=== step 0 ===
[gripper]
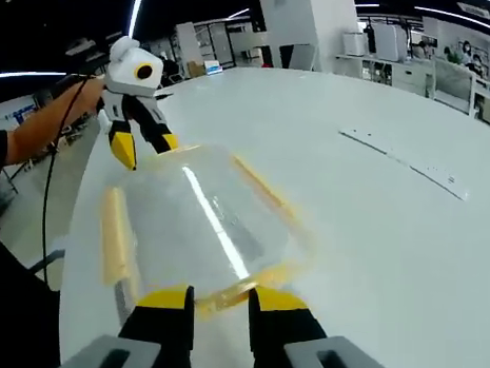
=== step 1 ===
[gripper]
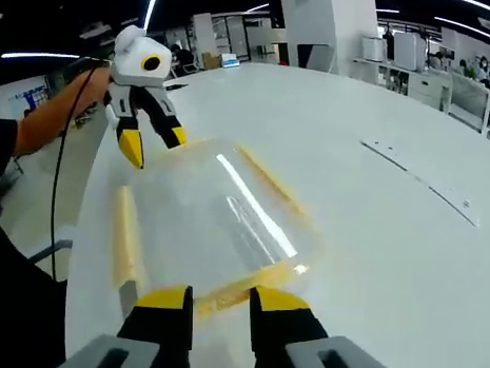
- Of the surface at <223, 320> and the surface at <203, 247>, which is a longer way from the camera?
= surface at <203, 247>
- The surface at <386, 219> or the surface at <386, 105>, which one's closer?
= surface at <386, 219>
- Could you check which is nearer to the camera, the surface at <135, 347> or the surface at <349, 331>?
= surface at <135, 347>
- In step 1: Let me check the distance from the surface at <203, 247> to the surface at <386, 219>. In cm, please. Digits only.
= 24.6
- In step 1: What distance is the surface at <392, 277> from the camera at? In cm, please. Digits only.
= 19.2
